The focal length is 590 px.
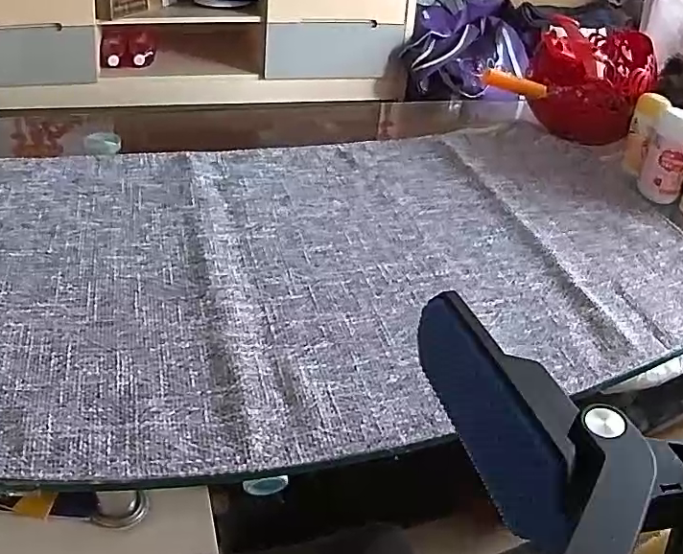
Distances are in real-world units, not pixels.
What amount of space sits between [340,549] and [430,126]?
516 mm

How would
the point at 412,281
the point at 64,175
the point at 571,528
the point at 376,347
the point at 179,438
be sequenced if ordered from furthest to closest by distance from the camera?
the point at 64,175, the point at 412,281, the point at 376,347, the point at 179,438, the point at 571,528

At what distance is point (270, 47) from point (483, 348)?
1.72 metres

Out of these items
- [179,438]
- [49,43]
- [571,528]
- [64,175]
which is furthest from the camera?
[49,43]

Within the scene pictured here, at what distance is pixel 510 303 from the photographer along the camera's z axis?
47.7cm

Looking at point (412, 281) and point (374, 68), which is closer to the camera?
point (412, 281)

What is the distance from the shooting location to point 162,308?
1.379 feet

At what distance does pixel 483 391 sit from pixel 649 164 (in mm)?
662

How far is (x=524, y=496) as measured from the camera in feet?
0.28

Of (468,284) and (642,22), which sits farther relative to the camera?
(642,22)

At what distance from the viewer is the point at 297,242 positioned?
0.51 m

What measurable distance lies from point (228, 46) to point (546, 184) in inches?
57.27

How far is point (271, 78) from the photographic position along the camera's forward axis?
1726 mm

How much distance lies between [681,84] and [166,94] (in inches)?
56.42

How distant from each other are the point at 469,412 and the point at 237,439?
10.18 inches

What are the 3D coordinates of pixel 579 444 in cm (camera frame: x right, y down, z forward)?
(3.7, 2.6, 8.2)

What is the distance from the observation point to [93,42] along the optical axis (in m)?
1.49

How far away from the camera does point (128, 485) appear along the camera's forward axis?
30.3 centimetres

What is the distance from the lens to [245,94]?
1735 millimetres

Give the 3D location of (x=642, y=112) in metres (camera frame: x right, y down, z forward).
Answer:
(0.389, -0.174, 0.659)

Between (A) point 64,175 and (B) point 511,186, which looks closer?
(A) point 64,175

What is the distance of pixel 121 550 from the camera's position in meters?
0.42

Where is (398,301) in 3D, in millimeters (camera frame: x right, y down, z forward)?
(45, 20, 464)
